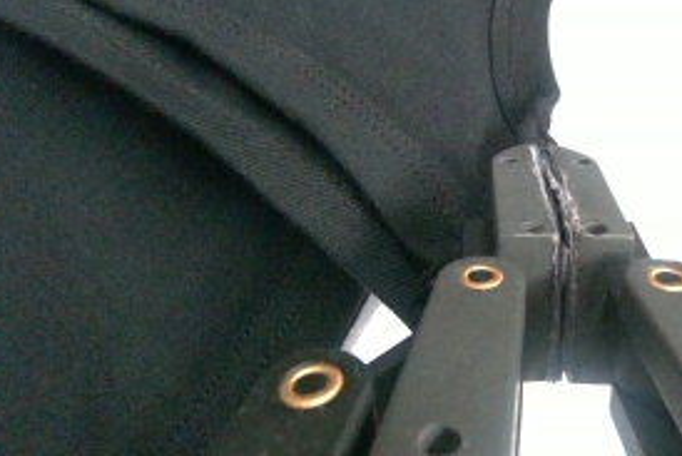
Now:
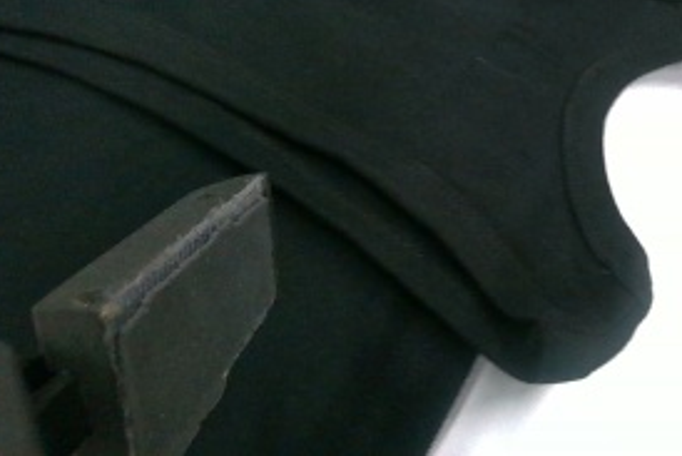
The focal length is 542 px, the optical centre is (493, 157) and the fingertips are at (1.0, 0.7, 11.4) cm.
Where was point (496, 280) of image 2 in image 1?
[395, 185]
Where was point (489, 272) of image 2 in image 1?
[385, 177]
